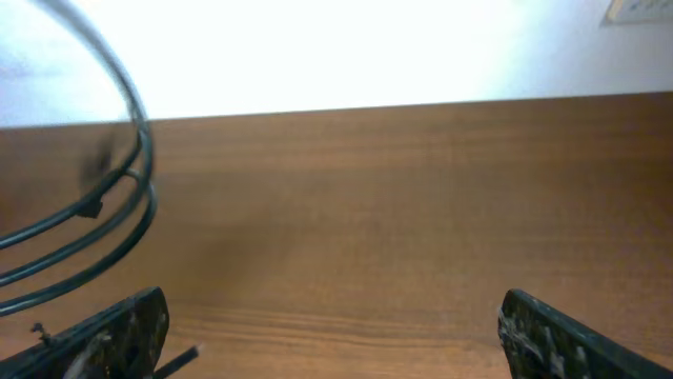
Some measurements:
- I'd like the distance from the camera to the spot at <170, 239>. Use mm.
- 508 mm
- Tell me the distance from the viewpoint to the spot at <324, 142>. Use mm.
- 595 mm
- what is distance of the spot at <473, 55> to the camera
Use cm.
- 55 cm
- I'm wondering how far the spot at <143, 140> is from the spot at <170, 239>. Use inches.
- 10 in
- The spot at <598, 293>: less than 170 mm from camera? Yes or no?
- no
